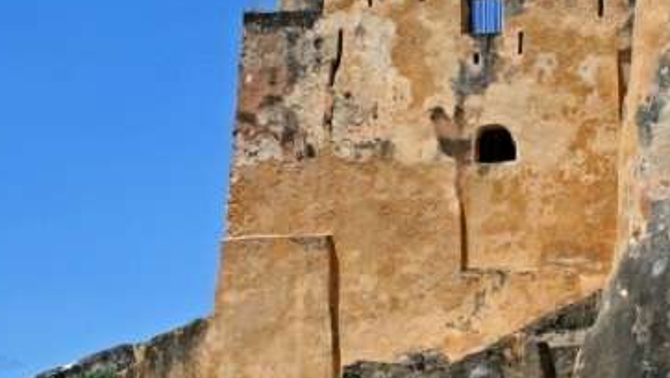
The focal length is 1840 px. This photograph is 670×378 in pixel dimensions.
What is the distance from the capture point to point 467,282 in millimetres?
24414

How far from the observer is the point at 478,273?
24421 mm

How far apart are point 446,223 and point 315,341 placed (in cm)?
238

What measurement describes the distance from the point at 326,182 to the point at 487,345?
3.52 metres

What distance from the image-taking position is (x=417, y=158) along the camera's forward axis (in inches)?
989

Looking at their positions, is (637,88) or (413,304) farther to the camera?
(413,304)

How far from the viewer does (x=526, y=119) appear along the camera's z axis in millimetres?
24732

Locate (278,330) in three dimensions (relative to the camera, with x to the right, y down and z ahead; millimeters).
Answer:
(-760, 1912, 24892)

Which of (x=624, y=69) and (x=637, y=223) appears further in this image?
(x=624, y=69)

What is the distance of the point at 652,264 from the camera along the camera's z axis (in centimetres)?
1902

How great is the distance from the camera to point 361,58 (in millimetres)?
25685

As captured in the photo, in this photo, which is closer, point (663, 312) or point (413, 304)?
point (663, 312)

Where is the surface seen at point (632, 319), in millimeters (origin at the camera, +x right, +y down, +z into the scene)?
(3092, 1360, 18984)

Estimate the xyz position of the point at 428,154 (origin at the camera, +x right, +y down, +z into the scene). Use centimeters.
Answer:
(127, -47, 2505)

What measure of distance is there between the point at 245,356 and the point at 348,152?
3.15 meters

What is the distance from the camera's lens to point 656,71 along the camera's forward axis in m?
19.7

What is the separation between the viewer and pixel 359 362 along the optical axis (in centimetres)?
2363

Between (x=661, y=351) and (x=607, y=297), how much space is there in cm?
163

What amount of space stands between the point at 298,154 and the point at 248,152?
80 centimetres

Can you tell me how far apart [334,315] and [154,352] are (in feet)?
8.45

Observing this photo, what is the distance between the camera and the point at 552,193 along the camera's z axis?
2442cm
